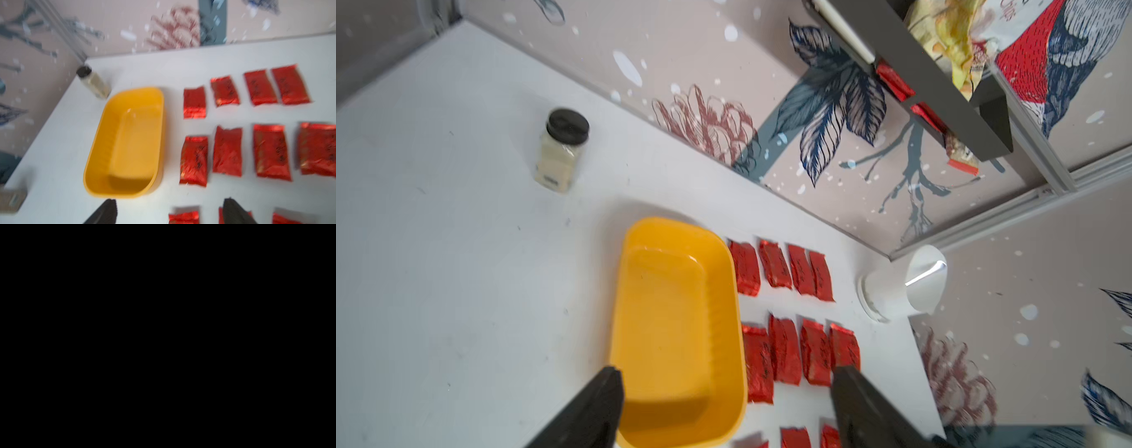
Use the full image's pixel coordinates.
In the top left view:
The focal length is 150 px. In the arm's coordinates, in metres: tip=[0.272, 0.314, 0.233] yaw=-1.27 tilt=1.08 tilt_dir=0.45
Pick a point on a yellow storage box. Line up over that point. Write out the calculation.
Yellow storage box: pixel (125, 142)
Going straight down, the gripper lands at: (198, 221)
Gap right in the picture ≈ -0.172 m
Gap up in the picture ≈ 0.163 m
Picture right, in the arm's axes = (cos(yaw), sin(yaw)) = (cos(-1.27), sin(-1.27)) = (0.296, -0.955)
Picture up, in the arm's axes = (-sin(yaw), cos(yaw)) = (0.955, 0.296)
Move = gap right × picture right + gap up × picture up = -0.172 × (0.296, -0.955) + 0.163 × (0.955, 0.296) = (0.105, 0.213) m
Target = tip + move = (0.272, 0.314) + (0.105, 0.213) = (0.377, 0.527) m
Length of the move = √(0.105² + 0.213²) = 0.237 m
Lined up before moving (within 0.02 m)? 0.237 ≥ 0.02, so no
